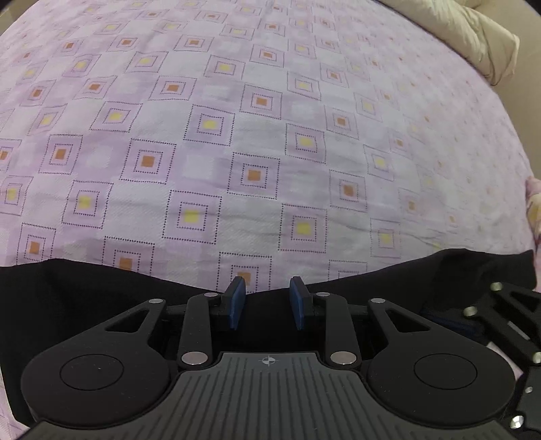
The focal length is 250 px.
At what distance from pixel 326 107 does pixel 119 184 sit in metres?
0.186

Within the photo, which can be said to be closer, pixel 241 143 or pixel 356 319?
pixel 356 319

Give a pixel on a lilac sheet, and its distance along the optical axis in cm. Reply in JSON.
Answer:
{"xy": [257, 135], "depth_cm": 17.5}

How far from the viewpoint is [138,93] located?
0.517ft

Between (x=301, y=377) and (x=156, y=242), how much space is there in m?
0.115

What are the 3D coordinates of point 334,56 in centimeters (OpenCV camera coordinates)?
(7.8, -20.7, 23.5)

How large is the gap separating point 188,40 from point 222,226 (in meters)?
0.204

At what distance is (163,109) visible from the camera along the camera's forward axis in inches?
6.24

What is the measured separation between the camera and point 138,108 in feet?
0.504

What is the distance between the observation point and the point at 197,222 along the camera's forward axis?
147mm

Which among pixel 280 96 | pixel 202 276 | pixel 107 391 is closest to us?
pixel 107 391

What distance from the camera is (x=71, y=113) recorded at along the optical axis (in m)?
0.138

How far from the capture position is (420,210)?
208mm

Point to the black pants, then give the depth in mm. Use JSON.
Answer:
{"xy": [85, 288], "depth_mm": 108}

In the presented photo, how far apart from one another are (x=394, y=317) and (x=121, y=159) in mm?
180

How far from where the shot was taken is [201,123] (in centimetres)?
16.5

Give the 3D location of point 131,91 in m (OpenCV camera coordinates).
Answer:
(-0.114, -0.113, 0.157)

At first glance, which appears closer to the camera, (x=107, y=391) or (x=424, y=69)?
(x=107, y=391)

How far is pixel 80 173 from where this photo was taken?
0.433ft
